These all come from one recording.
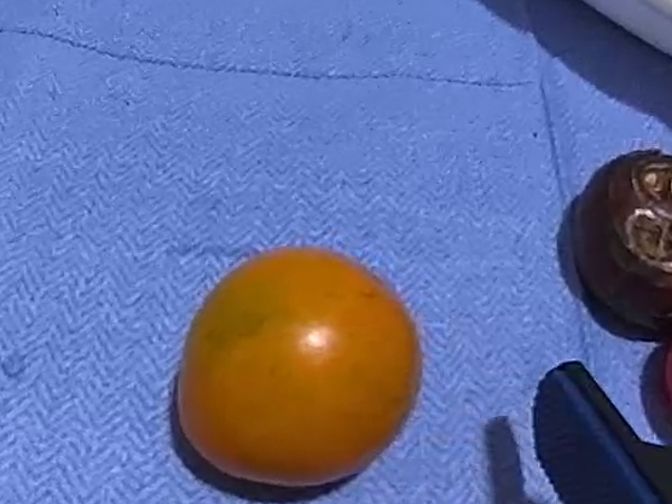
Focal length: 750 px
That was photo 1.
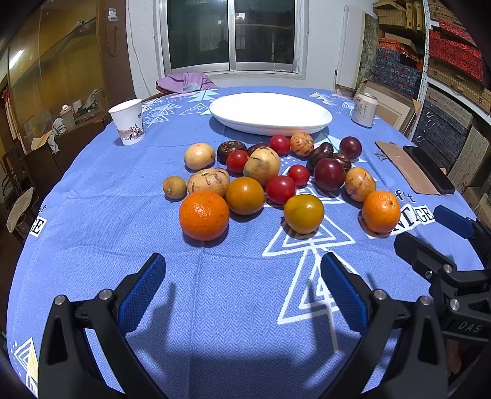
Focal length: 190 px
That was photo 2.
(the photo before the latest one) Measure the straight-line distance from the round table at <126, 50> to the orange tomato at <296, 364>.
Best guess: 11.3 centimeters.

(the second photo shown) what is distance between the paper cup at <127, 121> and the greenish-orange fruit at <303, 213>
About 34.8 centimeters apart.

